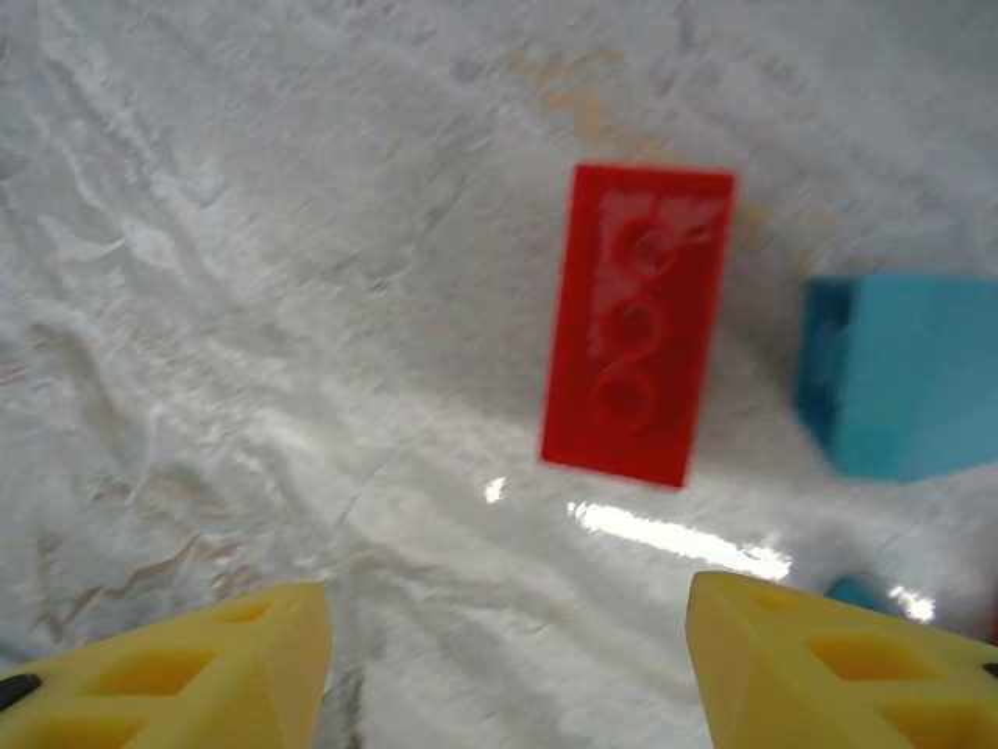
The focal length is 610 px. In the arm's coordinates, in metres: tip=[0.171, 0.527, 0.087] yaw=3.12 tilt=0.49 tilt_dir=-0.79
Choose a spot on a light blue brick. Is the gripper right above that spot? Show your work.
Light blue brick: at (897, 375)
Going straight down, the gripper lands at: (599, 485)
Gap right in the image ≈ 0.058 m
Gap up in the image ≈ 0.032 m
Image right, in the arm's axes = (cos(yaw), sin(yaw)) = (cos(3.12), sin(3.12)) = (-1.000, 0.022)
Image up, in the arm's axes = (-sin(yaw), cos(yaw)) = (-0.022, -1.000)
Move = gap right × image right + gap up × image up = 0.058 × (-1.000, 0.022) + 0.032 × (-0.022, -1.000) = (-0.059, -0.031) m
Goal = tip + move = (0.171, 0.527) + (-0.059, -0.031) = (0.112, 0.496) m
Length of the move = √((-0.059)² + (-0.031)²) = 0.067 m
Lined up (within 0.02 m)? 0.067 ≥ 0.02, so no
